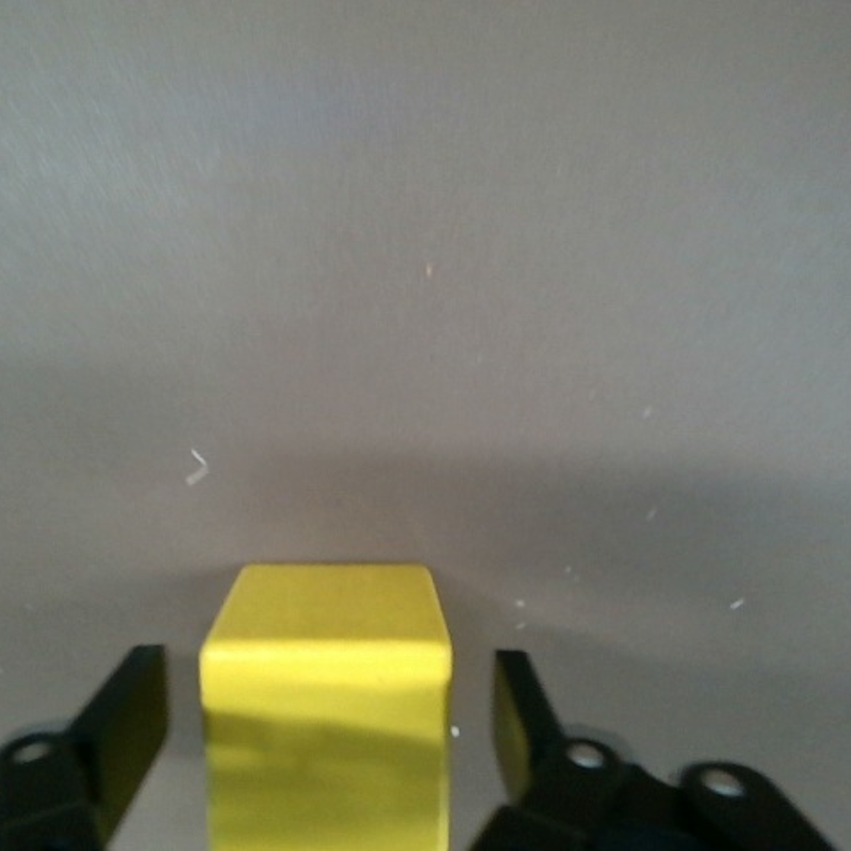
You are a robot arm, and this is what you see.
Aligning the claw with the block in the gripper frame takes 0.000 m left and 0.017 m up.
